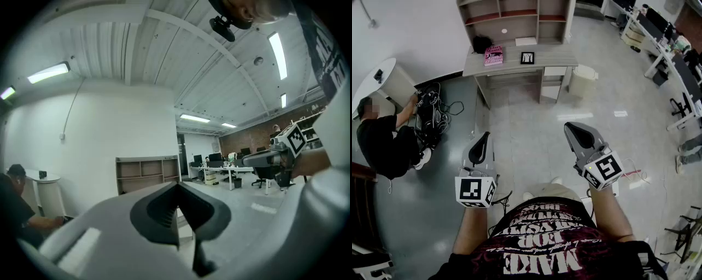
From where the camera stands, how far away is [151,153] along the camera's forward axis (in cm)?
121.5

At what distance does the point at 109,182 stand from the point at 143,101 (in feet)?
4.608

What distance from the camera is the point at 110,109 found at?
1.070 metres

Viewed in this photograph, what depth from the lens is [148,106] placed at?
4.505 ft

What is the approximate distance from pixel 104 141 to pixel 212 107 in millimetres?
3073

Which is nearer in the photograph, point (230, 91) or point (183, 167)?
point (230, 91)

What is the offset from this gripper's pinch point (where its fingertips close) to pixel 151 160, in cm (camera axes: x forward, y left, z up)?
(98.7, 35.2, -20.7)

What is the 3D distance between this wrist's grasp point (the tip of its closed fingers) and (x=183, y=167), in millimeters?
4026

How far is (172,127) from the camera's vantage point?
1488 mm

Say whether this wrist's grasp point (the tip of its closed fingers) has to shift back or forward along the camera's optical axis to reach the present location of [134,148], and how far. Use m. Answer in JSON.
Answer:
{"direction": "forward", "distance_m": 1.014}

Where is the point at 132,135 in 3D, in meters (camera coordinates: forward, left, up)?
(1.154, 0.645, 0.088)

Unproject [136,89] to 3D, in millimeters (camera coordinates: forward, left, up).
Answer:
(1349, 757, 1015)

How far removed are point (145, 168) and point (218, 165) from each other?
2480mm

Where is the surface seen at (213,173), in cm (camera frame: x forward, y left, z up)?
(315.0, -154.2, -136.2)

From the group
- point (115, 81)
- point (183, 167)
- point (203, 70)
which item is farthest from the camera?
point (183, 167)

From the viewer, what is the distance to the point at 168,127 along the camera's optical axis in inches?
57.30

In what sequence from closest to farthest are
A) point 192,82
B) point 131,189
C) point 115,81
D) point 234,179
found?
point 131,189 → point 115,81 → point 192,82 → point 234,179

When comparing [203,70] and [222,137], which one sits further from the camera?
[222,137]

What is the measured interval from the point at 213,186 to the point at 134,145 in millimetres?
3130

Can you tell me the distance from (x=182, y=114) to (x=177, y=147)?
3.757 feet

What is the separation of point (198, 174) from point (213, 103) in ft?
11.007

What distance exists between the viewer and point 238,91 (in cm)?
182.1

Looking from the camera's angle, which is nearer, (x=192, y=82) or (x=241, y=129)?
(x=192, y=82)

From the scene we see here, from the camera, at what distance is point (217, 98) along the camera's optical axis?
2.164 metres

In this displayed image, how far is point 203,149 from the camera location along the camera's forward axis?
184.39 inches

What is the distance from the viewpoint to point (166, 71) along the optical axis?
133.8cm

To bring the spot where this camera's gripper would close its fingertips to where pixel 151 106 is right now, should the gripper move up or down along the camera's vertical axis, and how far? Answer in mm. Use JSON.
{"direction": "up", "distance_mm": 686}
